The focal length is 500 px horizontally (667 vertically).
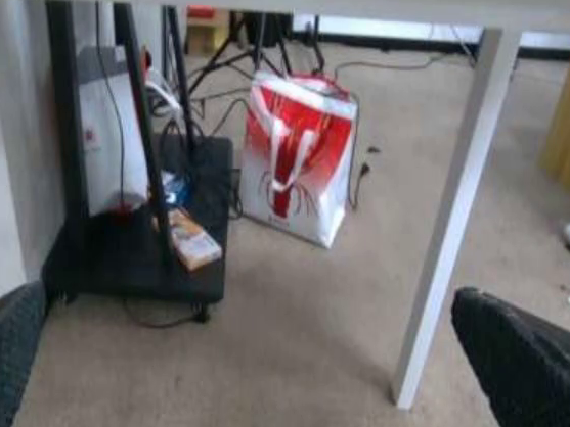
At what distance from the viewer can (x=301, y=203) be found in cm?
137.7

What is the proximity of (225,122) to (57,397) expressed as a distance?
3.977 ft

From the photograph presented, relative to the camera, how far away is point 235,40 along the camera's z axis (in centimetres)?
271.2

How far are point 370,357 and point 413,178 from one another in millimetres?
800

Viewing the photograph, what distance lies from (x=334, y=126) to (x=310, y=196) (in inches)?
5.99

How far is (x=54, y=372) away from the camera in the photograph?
94.1cm

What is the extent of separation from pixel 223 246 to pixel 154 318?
0.219m

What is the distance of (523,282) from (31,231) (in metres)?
1.243

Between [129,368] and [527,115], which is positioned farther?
[527,115]

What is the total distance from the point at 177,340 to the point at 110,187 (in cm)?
32.2

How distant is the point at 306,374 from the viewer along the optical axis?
1.050m

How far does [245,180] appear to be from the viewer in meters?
1.431

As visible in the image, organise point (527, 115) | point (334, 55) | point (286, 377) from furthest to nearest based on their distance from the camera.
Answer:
point (334, 55)
point (527, 115)
point (286, 377)

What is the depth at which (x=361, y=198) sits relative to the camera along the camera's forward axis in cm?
165.0

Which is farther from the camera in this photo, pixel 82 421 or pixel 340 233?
pixel 340 233

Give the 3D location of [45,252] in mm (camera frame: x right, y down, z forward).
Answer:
(-549, 66, 1073)

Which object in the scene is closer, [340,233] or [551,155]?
[340,233]

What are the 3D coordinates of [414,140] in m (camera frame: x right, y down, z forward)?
(0.492, -0.205, 2.052)

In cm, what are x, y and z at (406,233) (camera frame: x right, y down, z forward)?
(35.1, 4.9, 153.3)

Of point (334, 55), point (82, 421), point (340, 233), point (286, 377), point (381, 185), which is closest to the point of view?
point (82, 421)

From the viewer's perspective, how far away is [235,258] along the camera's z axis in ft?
4.328

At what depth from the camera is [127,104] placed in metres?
1.108

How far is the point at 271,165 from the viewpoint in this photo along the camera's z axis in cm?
136.3
